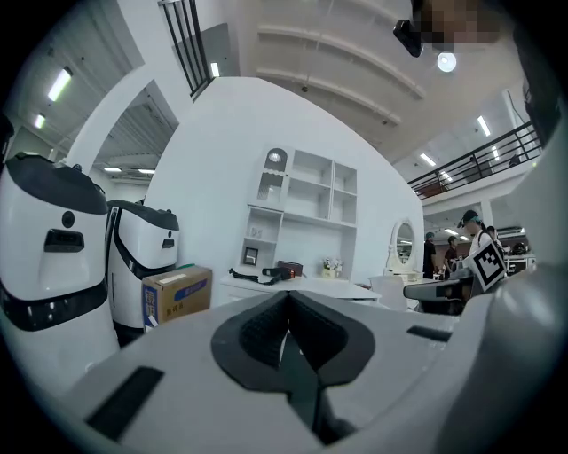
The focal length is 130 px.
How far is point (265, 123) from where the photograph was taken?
57.97 inches

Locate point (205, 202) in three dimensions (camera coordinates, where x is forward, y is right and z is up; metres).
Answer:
(1.234, -0.816, 0.237)

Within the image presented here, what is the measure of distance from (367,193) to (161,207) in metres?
2.490

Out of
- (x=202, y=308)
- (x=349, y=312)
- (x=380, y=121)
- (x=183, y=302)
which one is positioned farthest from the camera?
(x=380, y=121)

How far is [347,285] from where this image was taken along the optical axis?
950 millimetres

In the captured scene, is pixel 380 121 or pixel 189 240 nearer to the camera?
pixel 189 240

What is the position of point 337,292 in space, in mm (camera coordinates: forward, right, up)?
(764, 326, -419)

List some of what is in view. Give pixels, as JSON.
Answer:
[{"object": "oval mirror", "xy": [404, 244]}, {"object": "people", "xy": [479, 239]}]

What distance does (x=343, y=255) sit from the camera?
1.290 m

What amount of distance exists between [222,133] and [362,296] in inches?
83.54

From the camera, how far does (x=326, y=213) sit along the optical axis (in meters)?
1.206

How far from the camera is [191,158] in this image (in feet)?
4.196

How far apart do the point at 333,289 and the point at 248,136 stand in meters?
1.793

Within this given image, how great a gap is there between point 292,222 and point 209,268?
3.047ft

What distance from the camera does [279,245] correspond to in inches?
50.96

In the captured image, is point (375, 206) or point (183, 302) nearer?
point (183, 302)

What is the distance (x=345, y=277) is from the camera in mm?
1166

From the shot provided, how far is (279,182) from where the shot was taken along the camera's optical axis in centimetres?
111.1
